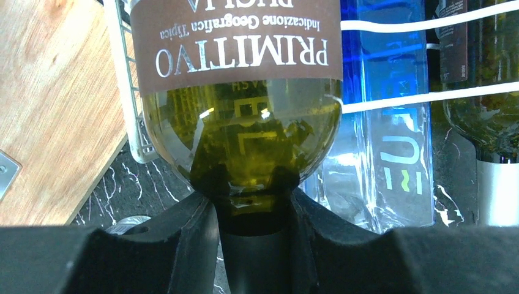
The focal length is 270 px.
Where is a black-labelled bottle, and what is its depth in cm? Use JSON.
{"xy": [238, 59], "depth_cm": 8.0}
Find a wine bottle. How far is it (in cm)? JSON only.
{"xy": [480, 42], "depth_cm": 17.3}
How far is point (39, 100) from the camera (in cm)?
24.4
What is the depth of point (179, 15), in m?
0.080
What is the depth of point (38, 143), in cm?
25.0
